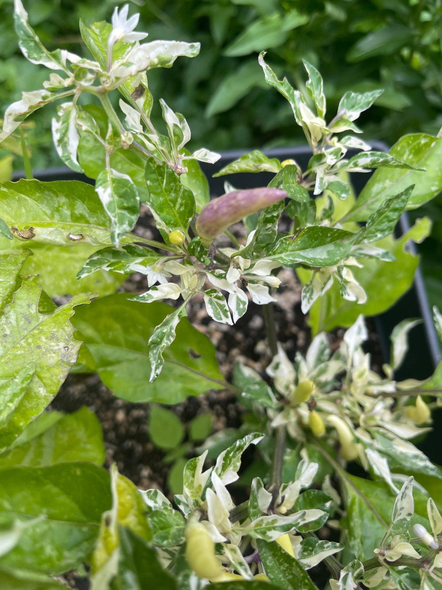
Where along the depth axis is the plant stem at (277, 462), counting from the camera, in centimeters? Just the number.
33.7
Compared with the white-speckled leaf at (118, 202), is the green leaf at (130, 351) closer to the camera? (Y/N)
N
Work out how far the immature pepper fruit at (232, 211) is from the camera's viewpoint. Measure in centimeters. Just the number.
22.7
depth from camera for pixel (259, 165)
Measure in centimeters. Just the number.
28.0
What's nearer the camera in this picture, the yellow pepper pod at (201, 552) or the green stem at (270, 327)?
yellow pepper pod
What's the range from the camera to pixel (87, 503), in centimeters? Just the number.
24.6
